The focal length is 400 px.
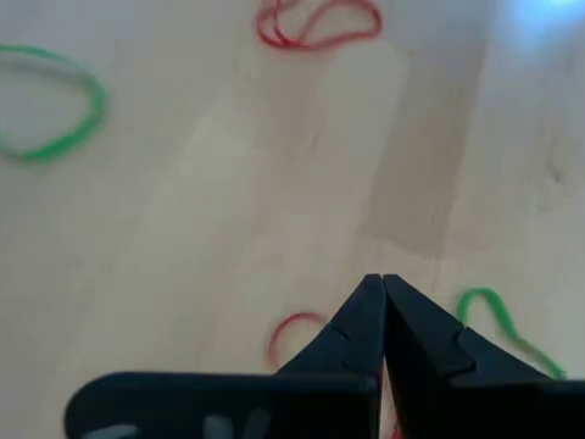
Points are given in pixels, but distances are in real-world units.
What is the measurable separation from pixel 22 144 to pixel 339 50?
168 mm

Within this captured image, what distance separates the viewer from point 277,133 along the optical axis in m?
0.207

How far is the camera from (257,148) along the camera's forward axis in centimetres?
20.3

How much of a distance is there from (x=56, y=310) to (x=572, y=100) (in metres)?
0.324

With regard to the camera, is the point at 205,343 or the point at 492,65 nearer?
the point at 205,343

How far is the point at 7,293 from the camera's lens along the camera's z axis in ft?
0.535

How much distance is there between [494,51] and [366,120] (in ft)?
0.393

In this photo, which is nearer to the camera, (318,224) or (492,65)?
(318,224)

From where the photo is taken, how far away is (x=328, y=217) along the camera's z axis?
19.6 cm

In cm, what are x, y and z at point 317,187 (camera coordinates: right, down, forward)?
(1.3, -1.6, 20.0)

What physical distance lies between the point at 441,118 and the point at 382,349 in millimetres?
199

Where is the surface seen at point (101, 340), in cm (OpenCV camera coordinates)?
(-7.4, 4.8, 16.2)

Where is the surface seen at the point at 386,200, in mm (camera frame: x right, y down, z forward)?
(50, -10, 204)

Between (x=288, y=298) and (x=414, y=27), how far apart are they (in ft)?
0.641

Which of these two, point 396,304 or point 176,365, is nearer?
point 396,304

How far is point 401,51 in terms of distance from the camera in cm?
24.2

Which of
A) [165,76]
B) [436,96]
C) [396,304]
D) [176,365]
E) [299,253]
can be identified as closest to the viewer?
[396,304]

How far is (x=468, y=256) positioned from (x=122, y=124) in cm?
18.5

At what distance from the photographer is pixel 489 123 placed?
9.25 inches

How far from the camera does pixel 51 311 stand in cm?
16.3

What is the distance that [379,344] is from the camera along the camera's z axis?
0.215 ft

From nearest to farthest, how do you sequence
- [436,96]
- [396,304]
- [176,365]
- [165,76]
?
[396,304], [176,365], [165,76], [436,96]

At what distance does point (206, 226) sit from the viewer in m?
0.184
